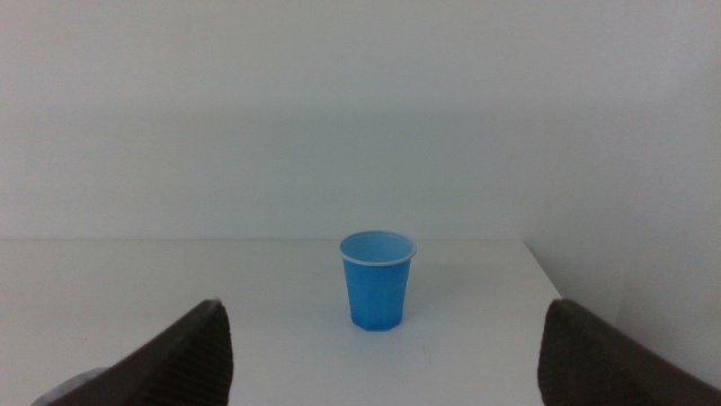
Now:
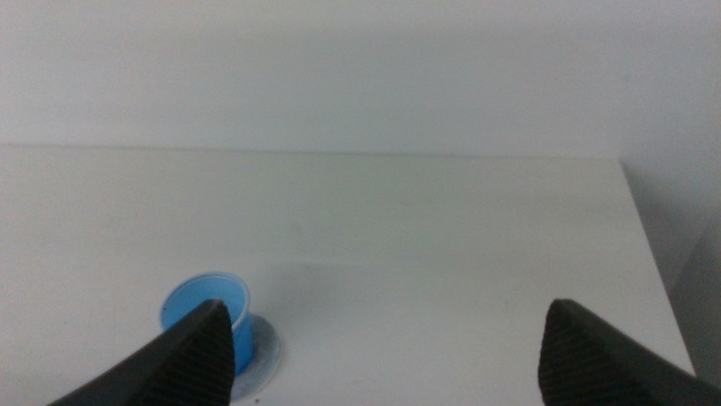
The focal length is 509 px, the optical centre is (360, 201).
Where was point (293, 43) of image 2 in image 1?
[201, 110]
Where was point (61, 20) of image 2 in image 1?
out of view
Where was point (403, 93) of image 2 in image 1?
[309, 164]
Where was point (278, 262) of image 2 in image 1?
[160, 315]
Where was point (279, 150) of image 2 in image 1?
[178, 225]
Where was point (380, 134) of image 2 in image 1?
[285, 209]
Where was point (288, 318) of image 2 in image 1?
hidden
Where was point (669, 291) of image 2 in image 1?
hidden
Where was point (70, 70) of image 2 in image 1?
out of view
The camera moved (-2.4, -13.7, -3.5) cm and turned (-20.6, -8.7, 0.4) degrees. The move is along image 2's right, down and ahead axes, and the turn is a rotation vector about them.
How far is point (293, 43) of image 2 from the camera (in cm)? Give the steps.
In image 1: (201, 110)
Lens distortion: small
Corrected for the turn = (201, 110) rotated by (20.6, 8.7, -0.4) degrees = (266, -93)
Shift in y = -93 - 43 = -136 px
Pixels from centre = -93 - 201 = -294 px
Depth = (focal length * move down - pixels from centre * move ahead) / shift = (509 * (-13.7) - (-294) * (-3.5)) / (-136) = (-6973.3 - 1029) / (-136) = -8002.3 / (-136) = 58.8 cm
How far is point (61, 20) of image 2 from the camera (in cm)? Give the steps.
In image 1: out of view, so can't triangulate
Depth: about 59.9 cm
